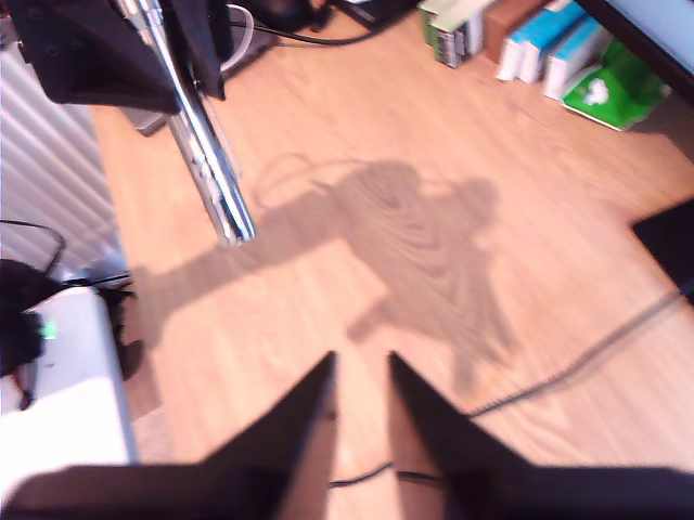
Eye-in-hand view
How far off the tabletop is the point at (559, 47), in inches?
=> 1.5
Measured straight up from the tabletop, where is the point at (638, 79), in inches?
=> 0.6
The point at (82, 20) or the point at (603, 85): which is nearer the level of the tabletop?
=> point at (603, 85)
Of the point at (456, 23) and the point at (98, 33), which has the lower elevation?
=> point at (456, 23)
